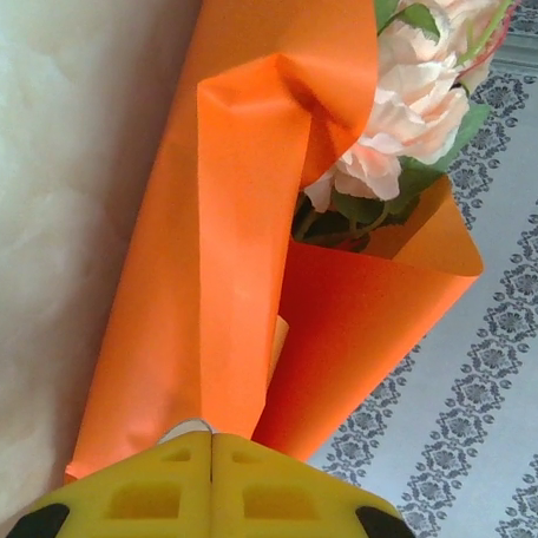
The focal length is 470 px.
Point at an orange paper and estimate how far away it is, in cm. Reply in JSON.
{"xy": [275, 97], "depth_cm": 10.8}
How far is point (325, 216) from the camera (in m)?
0.178
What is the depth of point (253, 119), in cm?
10.7
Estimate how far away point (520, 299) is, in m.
0.670
